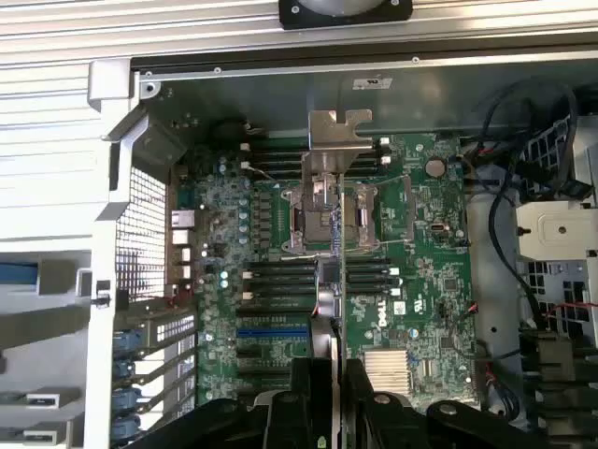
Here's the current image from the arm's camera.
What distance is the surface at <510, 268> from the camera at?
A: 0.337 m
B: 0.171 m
A: 0.337 m
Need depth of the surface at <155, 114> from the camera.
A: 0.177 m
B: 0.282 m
B: 0.282 m
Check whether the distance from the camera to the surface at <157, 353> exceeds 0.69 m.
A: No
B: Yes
A: No
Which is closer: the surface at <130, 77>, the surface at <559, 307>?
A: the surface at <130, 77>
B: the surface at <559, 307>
A: the surface at <130, 77>
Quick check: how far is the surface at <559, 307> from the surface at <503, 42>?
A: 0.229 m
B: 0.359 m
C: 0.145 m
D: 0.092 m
A: 0.229 m
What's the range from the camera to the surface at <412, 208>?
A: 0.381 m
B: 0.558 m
A: 0.381 m
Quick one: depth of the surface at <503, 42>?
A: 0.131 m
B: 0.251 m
B: 0.251 m
